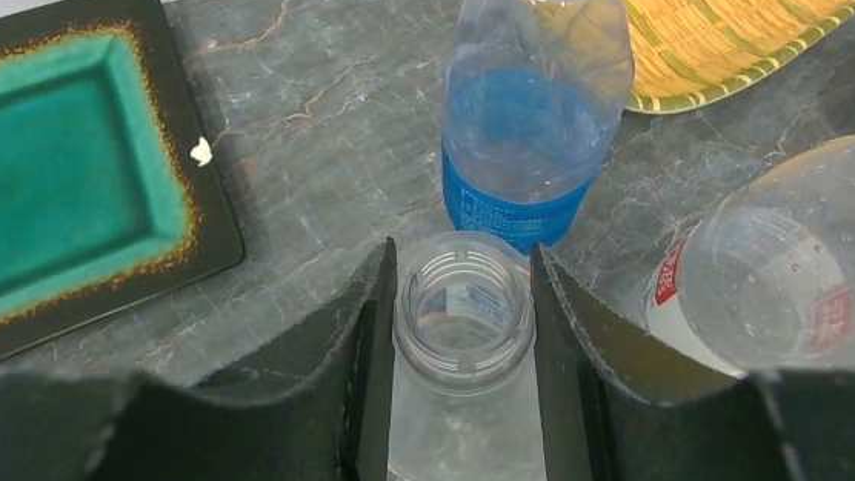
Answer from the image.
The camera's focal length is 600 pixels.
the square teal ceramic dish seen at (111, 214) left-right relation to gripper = left
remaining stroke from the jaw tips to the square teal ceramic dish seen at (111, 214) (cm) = 11.1
